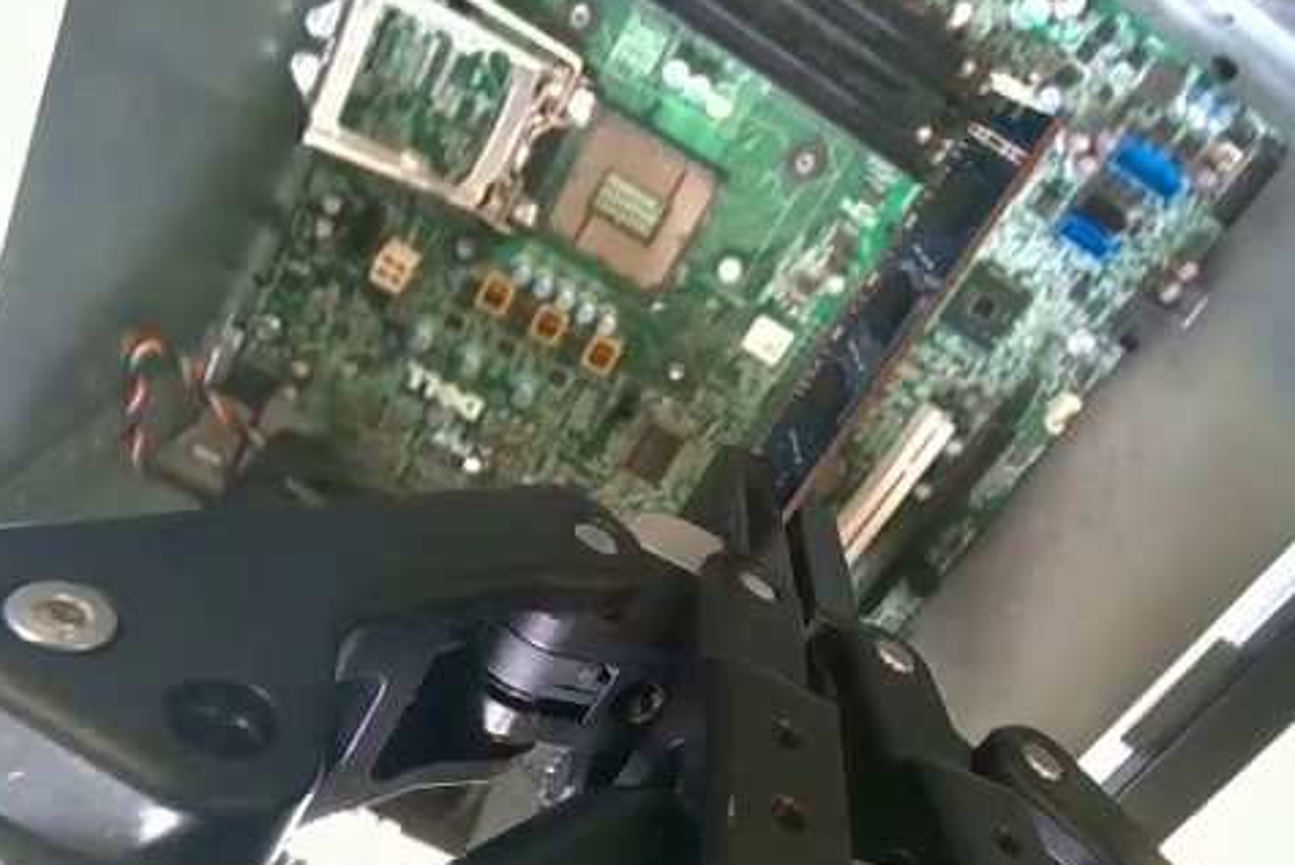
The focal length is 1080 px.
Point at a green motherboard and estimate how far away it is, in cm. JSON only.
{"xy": [598, 323], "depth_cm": 33.7}
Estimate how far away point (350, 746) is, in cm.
9.0
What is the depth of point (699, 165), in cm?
31.6
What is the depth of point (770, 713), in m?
0.093
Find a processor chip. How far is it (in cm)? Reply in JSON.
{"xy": [633, 200], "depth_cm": 32.1}
